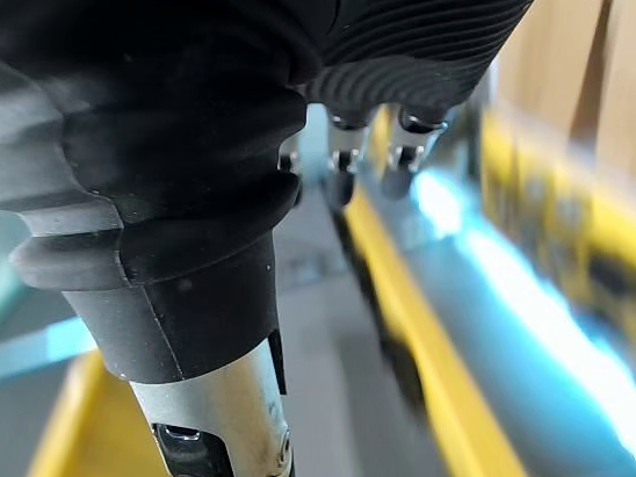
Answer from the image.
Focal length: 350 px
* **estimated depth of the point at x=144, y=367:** 7 centimeters
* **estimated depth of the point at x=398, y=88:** 10 centimeters
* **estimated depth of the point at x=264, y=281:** 8 centimeters
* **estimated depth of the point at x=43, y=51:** 4 centimeters
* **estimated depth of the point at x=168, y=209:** 6 centimeters
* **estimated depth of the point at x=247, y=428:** 9 centimeters
